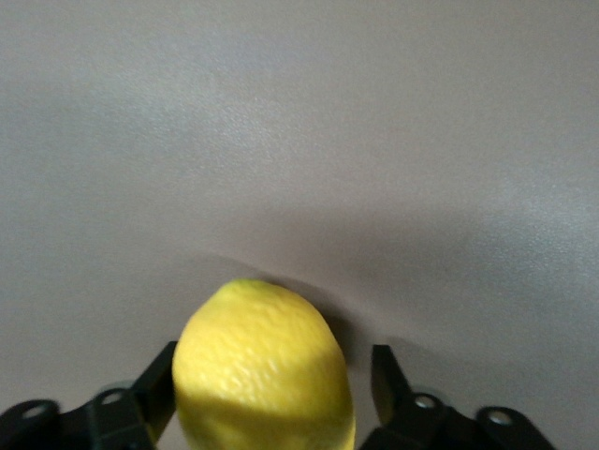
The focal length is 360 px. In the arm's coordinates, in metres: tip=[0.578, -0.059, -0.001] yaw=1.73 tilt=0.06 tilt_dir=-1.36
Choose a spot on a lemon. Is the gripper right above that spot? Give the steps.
Lemon: at (264, 370)
Spot straight below the gripper: (279, 366)
Offset right in the picture: about 0.002 m
Offset up in the picture: about 0.024 m
Picture right, in the arm's axes = (cos(yaw), sin(yaw)) = (cos(1.73), sin(1.73)) = (-0.159, 0.987)
Picture up, in the arm's axes = (-sin(yaw), cos(yaw)) = (-0.987, -0.159)
Move = offset right * picture right + offset up * picture up = 0.002 * (-0.159, 0.987) + 0.024 * (-0.987, -0.159) = (-0.024, -0.002) m
New position = tip + move = (0.578, -0.059) + (-0.024, -0.002) = (0.554, -0.061) m
Distance to move = sqrt((-0.024)^2 + (-0.002)^2) = 0.024 m
Lined up (within 0.02 m)? 0.024 >= 0.02, so no
